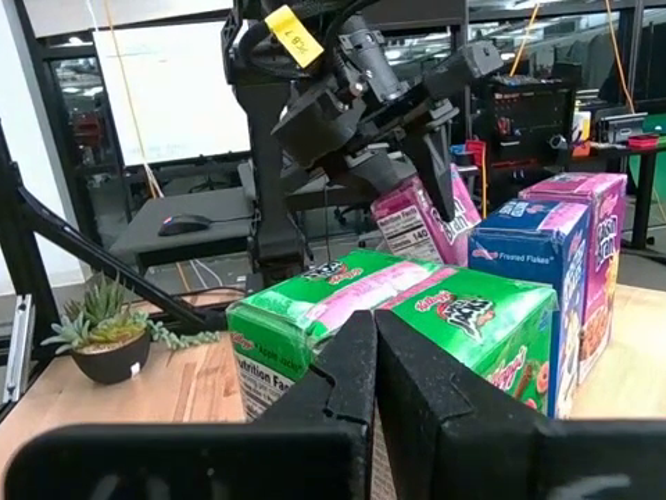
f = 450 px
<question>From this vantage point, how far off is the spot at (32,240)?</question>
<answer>65.0 cm</answer>
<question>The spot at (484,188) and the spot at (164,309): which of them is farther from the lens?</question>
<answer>The spot at (484,188)</answer>
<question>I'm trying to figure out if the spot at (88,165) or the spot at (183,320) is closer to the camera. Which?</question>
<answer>The spot at (183,320)</answer>
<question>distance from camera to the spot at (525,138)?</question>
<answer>247.3 cm</answer>
